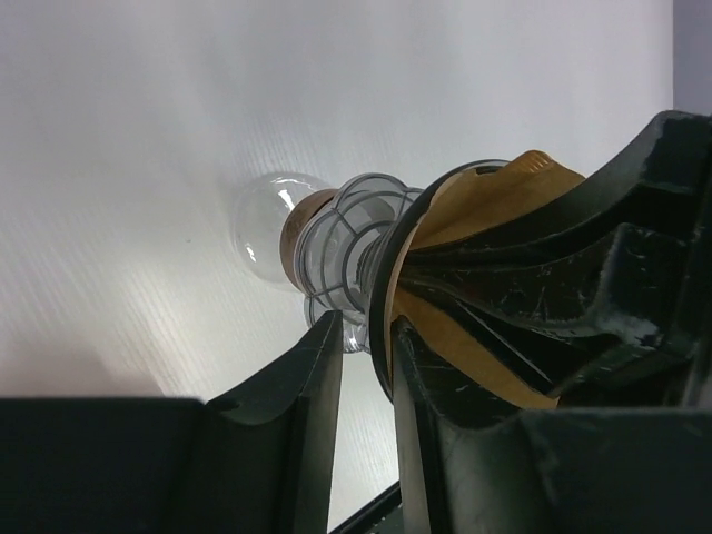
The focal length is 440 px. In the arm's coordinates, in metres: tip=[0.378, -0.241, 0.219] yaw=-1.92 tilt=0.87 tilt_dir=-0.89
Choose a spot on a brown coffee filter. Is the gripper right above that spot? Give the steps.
Brown coffee filter: pixel (463, 214)
Spot straight below the gripper: (226, 257)
Error right in the picture ≈ 0.038 m
Error up in the picture ≈ 0.036 m
Picture right, in the arm's axes = (cos(yaw), sin(yaw)) = (cos(-1.92), sin(-1.92)) = (-0.342, -0.940)
Picture up, in the arm's axes = (-sin(yaw), cos(yaw)) = (0.940, -0.342)
Move = error right × picture right + error up × picture up = 0.038 × (-0.342, -0.940) + 0.036 × (0.940, -0.342) = (0.021, -0.048) m
Target = tip + move = (0.378, -0.241) + (0.021, -0.048) = (0.399, -0.289) m
Distance to move = √(0.021² + (-0.048)²) = 0.052 m
Lined up (within 0.02 m)? 0.052 ≥ 0.02, so no
